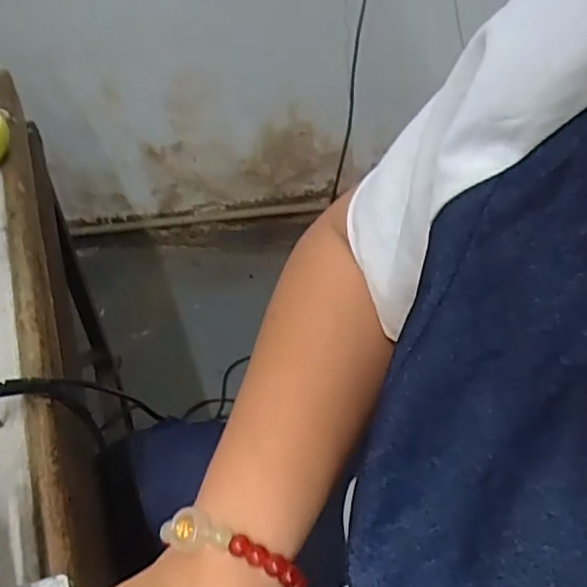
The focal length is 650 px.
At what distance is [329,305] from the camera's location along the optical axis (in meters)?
0.352

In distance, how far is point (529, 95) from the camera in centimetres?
19.8

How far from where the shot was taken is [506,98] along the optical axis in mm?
202

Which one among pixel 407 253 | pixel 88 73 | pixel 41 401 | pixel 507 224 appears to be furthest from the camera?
pixel 88 73

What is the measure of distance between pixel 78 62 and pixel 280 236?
22.17 inches

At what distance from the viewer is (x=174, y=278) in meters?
1.503

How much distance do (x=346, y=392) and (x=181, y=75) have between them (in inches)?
39.10

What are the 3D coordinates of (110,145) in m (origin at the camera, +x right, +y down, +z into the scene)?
(-0.378, -0.307, 1.334)

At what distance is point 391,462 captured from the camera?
0.762 feet

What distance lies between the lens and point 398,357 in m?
0.231

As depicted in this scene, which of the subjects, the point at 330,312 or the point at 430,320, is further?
the point at 330,312

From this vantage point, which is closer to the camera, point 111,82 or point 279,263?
point 111,82

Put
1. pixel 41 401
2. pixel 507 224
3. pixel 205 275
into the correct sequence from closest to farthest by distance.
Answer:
pixel 507 224, pixel 41 401, pixel 205 275

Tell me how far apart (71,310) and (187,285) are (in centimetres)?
54.3

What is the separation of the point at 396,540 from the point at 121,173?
1.262 meters

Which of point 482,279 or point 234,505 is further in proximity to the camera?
point 234,505

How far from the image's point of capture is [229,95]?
4.023 ft

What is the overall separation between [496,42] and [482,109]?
0.020 meters

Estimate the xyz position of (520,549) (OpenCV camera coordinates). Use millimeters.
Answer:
(69, 77, 196)

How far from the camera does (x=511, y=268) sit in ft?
0.703

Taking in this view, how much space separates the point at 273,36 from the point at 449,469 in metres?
0.947

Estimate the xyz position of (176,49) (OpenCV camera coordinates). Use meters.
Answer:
(-0.200, -0.416, 1.108)

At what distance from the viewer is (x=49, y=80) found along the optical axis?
1230 mm
